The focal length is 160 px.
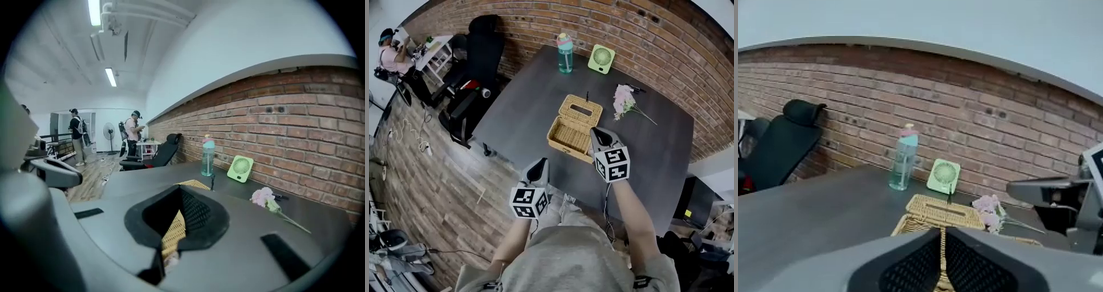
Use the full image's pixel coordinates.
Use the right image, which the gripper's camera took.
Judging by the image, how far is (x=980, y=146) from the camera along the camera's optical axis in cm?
80.7

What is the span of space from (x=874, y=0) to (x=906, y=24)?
318 mm

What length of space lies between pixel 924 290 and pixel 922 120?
0.833 meters

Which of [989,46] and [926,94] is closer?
[989,46]

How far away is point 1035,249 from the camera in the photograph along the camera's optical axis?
6.1 cm

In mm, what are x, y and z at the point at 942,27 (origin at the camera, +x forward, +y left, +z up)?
(703, -90, 584)

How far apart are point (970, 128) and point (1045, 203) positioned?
68.5 cm

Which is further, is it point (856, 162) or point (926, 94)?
point (856, 162)

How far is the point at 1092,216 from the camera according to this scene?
108 millimetres

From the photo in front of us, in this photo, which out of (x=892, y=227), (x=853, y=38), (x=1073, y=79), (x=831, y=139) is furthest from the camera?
(x=831, y=139)

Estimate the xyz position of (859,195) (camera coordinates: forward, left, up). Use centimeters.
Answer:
(55.2, 21.4, -17.0)

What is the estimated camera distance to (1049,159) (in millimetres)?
712

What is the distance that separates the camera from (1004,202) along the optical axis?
0.778m

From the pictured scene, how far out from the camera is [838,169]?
1.027 m

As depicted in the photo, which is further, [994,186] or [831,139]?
[831,139]

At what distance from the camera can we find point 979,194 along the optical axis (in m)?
0.812

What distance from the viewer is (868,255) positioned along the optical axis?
69 millimetres

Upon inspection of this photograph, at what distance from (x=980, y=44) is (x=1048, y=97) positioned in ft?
1.507

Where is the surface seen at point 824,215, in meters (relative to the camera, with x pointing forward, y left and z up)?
(0.393, 0.255, -0.178)

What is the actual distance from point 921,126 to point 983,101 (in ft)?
1.169

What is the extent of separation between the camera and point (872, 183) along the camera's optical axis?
687 millimetres

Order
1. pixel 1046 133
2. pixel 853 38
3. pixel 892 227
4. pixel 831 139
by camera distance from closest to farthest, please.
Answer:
pixel 892 227, pixel 1046 133, pixel 853 38, pixel 831 139

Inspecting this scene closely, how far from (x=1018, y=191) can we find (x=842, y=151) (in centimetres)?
102.7
